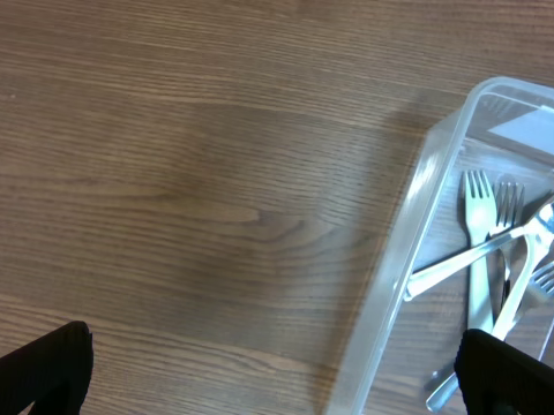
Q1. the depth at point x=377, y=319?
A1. 33.2 centimetres

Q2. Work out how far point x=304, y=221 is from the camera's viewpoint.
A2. 33.2 centimetres

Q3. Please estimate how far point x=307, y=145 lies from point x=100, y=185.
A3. 18.9 centimetres

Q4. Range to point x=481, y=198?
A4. 32.1 centimetres

